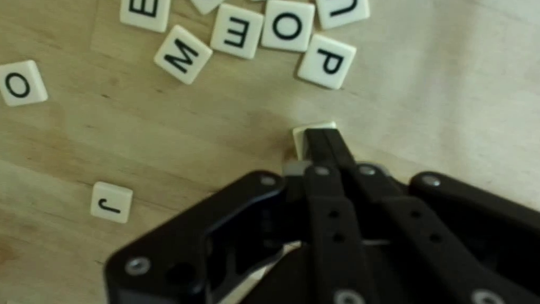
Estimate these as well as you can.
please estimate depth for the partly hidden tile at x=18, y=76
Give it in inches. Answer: 7 in
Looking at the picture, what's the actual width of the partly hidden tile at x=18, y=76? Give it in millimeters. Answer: 19 mm
